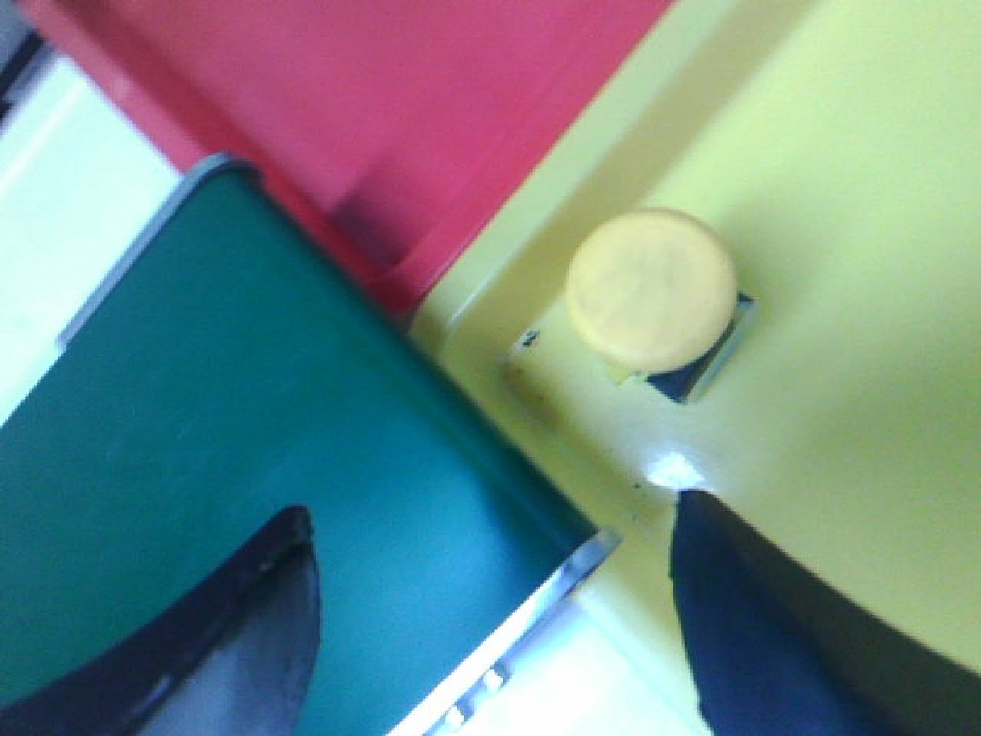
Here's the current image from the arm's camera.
Query: In the wrist cam, what up/down offset separates the end effector's pointing axis from the red tray at x=393, y=118, in cm?
Result: up: 5.2 centimetres
Query: Tell me whether the jaws would still fall short of the yellow plastic tray at x=813, y=126 once pushed 8 centimetres along their axis.
Result: yes
Query: Do I correct left or right to get aligned with the yellow plastic tray at x=813, y=126?
Result: right
Query: For alignment with the red tray at x=393, y=118, would you move the gripper left or right?
Result: left
Query: Q: in the gripper frame, how should the end effector translate to align with the round yellow push button, in cm?
Result: right: 3.4 centimetres, up: 2.7 centimetres
